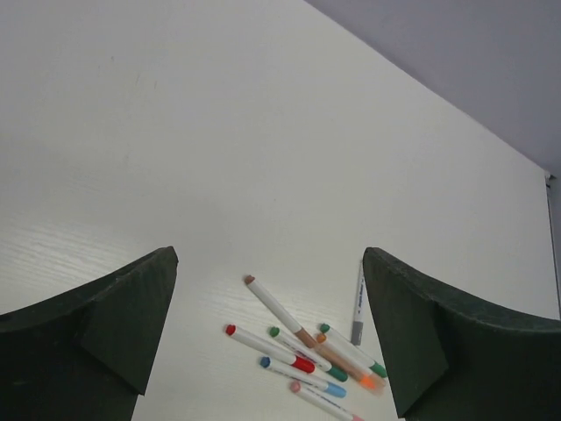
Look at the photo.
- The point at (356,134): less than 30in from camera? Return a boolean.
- True
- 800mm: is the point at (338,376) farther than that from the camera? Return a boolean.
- False
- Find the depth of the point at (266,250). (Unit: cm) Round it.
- 43cm
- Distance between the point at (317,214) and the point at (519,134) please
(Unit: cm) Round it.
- 61cm
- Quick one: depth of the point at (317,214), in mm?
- 479mm
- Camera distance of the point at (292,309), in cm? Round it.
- 43cm
